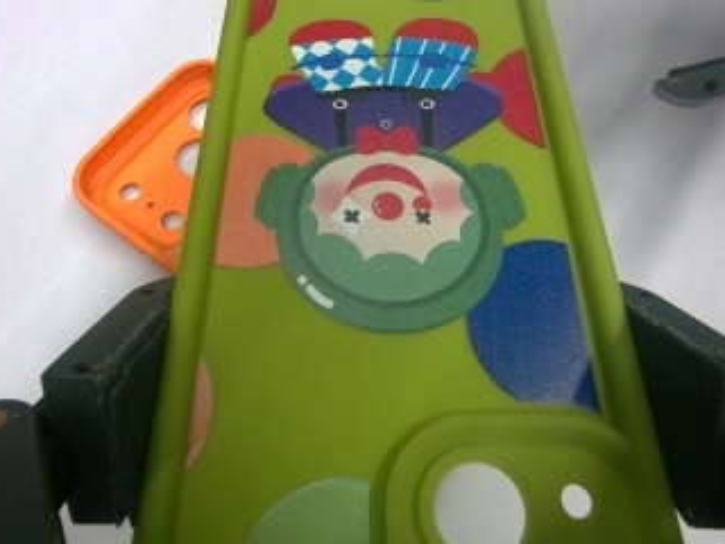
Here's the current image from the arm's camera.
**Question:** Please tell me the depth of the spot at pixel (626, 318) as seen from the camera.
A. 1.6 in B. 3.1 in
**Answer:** B

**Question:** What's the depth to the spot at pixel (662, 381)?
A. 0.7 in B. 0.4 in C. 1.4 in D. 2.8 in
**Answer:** D

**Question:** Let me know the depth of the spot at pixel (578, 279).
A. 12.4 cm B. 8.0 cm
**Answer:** B

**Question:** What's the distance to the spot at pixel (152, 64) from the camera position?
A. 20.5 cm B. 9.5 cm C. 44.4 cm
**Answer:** A

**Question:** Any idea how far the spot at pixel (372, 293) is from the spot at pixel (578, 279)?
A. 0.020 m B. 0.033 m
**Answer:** B

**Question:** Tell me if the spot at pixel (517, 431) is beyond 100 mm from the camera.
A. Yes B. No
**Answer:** B

